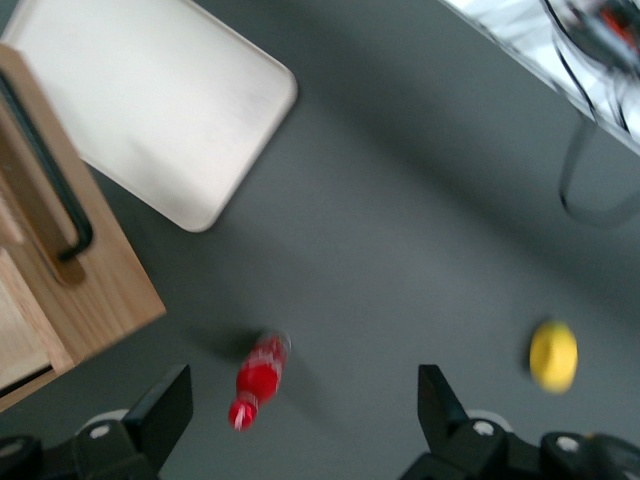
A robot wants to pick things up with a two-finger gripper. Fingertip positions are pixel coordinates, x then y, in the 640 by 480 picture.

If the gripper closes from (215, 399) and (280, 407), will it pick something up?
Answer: Yes

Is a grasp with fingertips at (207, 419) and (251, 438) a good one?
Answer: No

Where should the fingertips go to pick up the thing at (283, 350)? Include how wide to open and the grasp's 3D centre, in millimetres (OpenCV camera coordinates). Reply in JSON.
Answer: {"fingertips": [[228, 386], [272, 407]], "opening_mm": 55, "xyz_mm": [-84, 177, 435]}

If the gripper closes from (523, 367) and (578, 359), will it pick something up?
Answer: Yes

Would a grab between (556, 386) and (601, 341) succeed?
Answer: No

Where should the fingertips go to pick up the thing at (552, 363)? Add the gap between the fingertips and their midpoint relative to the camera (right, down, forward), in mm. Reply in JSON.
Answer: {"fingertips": [[530, 377], [574, 331]], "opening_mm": 89, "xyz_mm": [323, 162, 542]}

